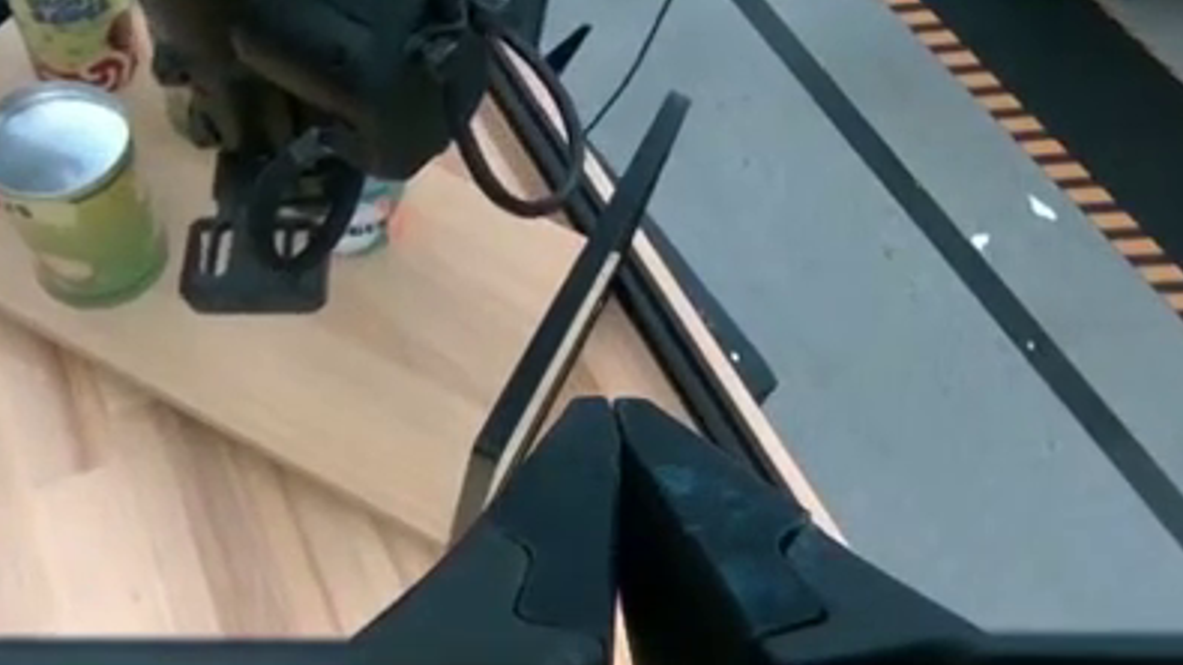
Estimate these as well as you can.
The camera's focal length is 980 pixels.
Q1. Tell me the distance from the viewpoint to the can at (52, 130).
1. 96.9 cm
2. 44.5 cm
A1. 2. 44.5 cm

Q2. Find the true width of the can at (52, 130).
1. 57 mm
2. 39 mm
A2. 1. 57 mm

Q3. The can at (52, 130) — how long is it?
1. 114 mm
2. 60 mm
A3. 1. 114 mm

